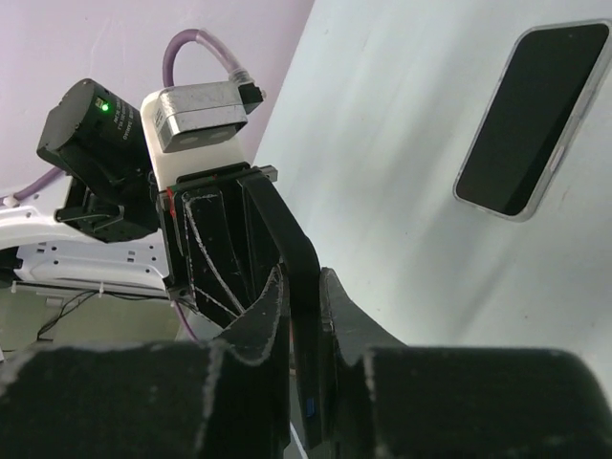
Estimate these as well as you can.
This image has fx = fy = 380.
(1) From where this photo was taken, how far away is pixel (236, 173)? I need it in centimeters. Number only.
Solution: 23.3
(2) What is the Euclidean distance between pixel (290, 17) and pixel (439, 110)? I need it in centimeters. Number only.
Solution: 49.8
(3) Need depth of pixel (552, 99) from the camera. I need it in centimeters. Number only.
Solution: 27.2
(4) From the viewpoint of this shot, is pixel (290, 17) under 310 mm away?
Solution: No
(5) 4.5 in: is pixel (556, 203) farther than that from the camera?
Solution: Yes
